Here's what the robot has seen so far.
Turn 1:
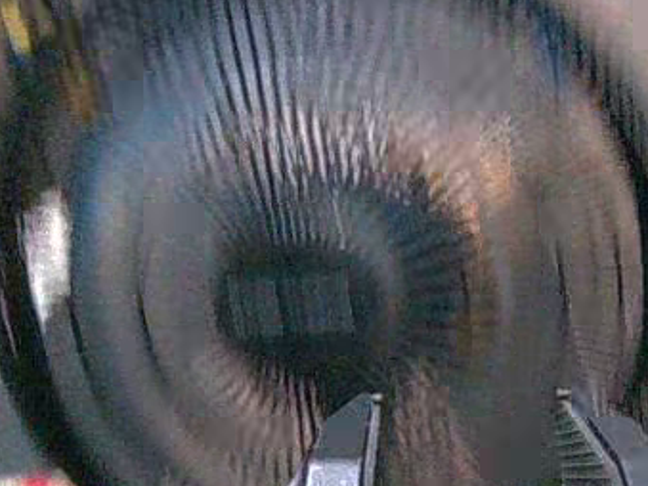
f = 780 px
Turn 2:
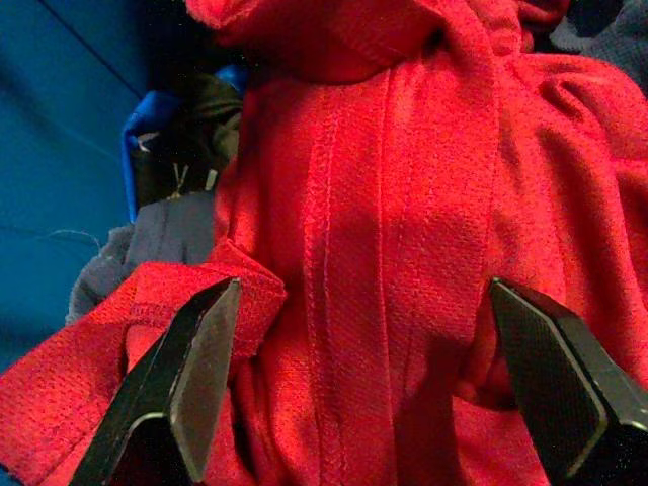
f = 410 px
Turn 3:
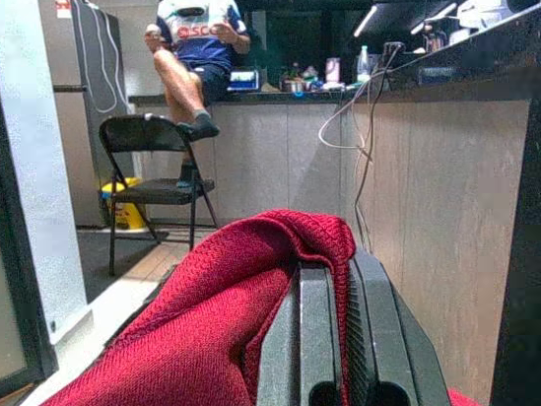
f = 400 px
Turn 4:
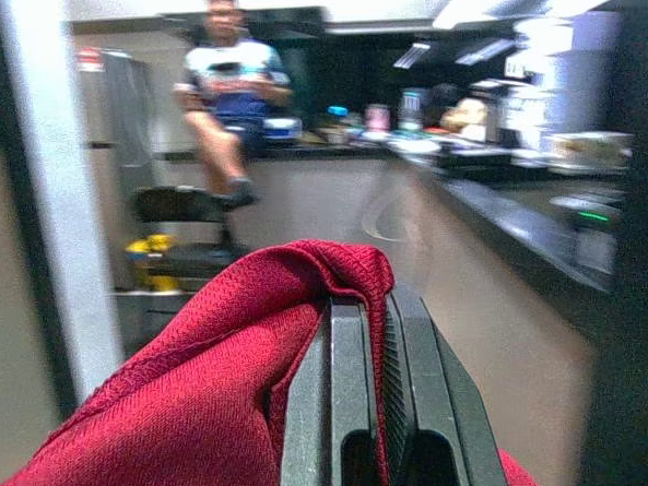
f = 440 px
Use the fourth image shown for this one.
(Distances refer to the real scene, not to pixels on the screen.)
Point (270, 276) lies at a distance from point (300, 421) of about 3.8 cm.
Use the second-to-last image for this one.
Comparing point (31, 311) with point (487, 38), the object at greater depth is point (31, 311).
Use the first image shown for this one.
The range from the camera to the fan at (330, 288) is 35.6 cm.
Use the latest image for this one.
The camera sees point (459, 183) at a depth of 100.5 cm.
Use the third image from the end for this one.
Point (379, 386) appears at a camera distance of 11.4 cm.
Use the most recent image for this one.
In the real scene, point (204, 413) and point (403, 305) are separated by 4.3 cm, point to point.
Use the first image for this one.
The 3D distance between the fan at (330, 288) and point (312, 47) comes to 10.7 cm.
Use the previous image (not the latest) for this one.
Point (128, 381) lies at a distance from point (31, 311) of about 124.8 cm.
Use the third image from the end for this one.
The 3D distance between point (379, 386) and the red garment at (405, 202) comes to 5.2 cm.
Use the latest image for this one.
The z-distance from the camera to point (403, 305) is 8.9 cm.
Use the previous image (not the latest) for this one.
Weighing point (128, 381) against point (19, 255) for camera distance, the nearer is point (128, 381).
